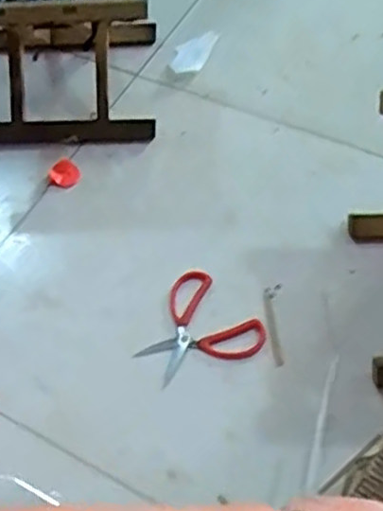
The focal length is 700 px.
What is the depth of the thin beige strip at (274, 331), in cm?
92.8
